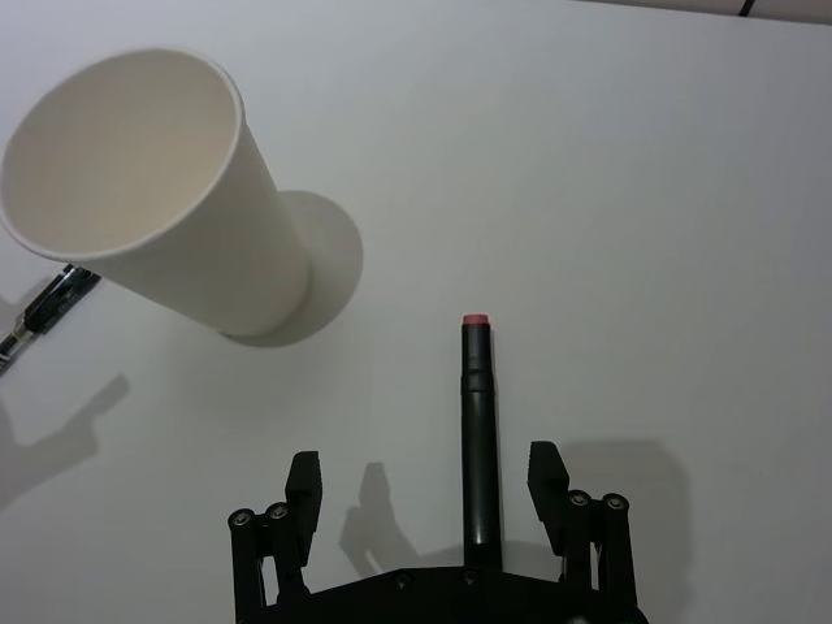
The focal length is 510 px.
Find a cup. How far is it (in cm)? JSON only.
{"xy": [157, 194], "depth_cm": 22.8}
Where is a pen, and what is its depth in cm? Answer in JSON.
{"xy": [480, 430], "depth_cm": 21.6}
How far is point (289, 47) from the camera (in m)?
0.335
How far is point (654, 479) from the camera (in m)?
0.218
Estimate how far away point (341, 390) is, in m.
0.248
